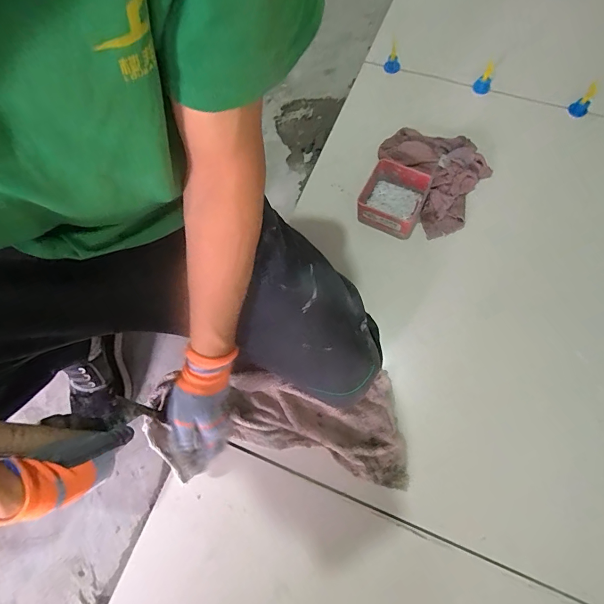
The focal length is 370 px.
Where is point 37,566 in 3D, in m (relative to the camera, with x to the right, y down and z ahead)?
(-0.407, 0.410, 0.584)

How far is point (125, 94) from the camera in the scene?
221mm

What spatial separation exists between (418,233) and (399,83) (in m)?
0.33

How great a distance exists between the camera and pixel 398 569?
1.597ft

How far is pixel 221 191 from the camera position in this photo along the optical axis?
0.34 m

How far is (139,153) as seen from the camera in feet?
0.87

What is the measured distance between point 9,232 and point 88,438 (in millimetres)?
224

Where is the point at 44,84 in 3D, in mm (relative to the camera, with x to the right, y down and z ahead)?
(-130, -110, 198)

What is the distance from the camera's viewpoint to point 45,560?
1.920 feet

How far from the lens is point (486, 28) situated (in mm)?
863

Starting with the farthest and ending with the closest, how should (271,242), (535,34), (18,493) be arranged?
(535,34) > (271,242) > (18,493)

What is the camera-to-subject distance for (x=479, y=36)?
0.87 meters

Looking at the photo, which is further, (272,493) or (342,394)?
(272,493)

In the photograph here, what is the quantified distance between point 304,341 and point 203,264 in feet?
0.49

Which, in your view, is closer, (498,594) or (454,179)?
(498,594)

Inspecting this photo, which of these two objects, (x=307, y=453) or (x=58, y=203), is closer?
(x=58, y=203)

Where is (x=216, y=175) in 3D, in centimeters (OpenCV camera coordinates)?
(-7.4, -11.0, 33.0)

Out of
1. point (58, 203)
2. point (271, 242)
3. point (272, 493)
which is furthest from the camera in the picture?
point (272, 493)

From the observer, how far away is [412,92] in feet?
2.38

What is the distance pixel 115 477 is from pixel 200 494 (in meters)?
0.16

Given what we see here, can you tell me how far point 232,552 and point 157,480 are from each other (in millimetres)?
164

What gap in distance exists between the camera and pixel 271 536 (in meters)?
0.52

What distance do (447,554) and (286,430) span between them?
0.28m
